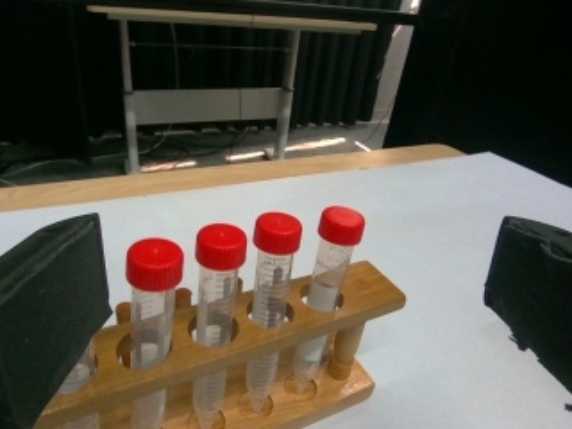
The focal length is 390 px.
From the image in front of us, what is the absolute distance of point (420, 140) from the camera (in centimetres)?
164.1

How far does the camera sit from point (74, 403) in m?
0.14

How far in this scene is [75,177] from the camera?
1.71m

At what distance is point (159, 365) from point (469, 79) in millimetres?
1508

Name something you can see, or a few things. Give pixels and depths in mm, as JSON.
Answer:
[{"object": "rack", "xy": [238, 345], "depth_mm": 168}]

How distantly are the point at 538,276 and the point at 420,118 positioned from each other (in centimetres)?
165.5

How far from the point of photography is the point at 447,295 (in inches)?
13.92

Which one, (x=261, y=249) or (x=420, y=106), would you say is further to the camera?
(x=420, y=106)

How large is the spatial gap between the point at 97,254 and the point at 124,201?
0.36 metres

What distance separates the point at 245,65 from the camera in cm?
216.8

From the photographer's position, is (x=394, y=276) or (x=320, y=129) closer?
(x=394, y=276)

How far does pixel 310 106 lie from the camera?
256.2 centimetres

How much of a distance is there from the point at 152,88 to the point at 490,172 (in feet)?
5.82

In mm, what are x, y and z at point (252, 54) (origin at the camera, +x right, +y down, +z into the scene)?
(-189, -897, 2166)

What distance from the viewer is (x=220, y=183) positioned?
0.53 m

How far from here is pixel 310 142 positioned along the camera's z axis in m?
2.40

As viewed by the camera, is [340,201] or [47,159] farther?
[47,159]

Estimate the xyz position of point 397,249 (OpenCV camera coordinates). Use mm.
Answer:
(114, 36, 409)
